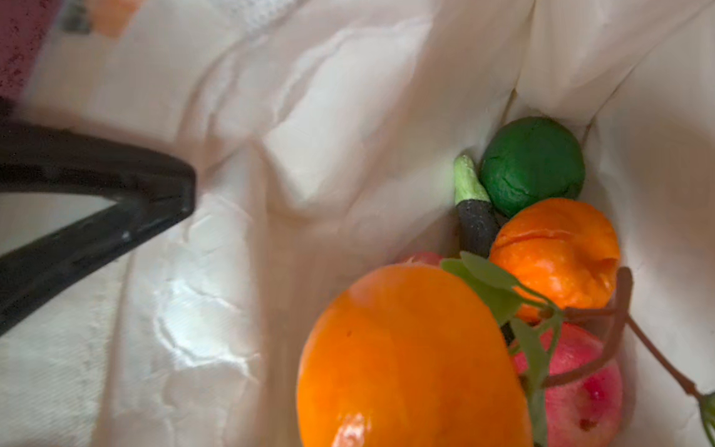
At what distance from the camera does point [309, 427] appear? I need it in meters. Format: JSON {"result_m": 0.08}
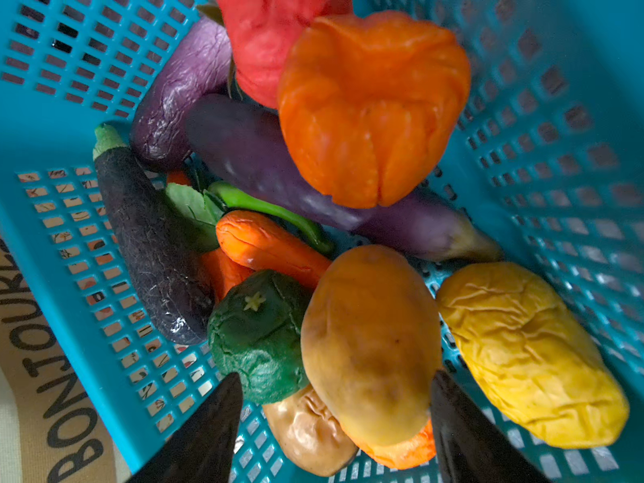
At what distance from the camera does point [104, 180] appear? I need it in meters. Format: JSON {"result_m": 0.18}
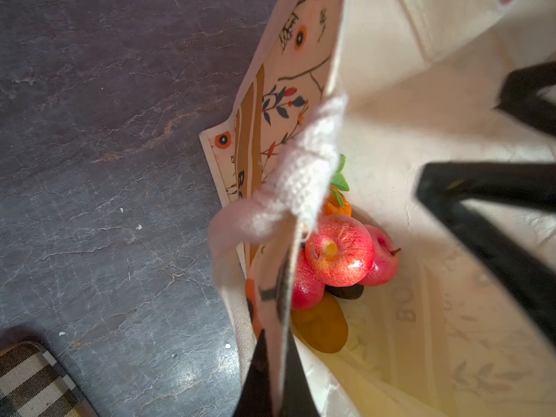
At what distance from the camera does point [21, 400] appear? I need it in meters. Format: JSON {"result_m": 0.22}
